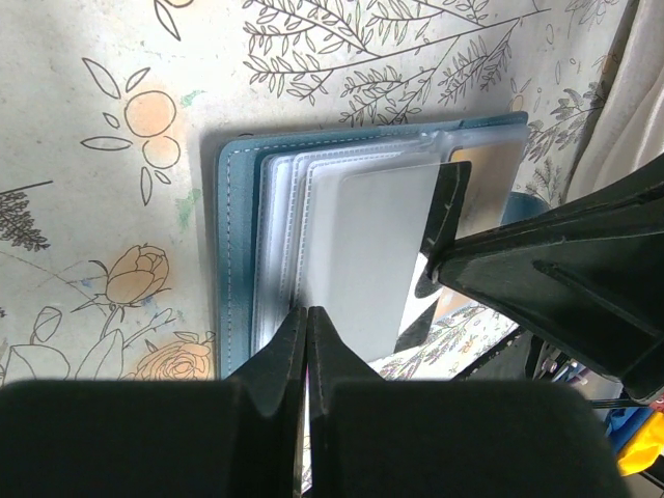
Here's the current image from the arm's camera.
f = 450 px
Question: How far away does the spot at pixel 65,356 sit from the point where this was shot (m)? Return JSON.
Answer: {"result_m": 0.117}

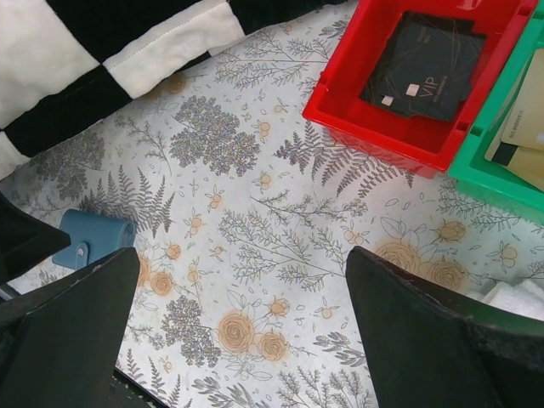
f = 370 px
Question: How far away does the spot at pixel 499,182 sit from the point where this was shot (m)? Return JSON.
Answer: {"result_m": 0.258}

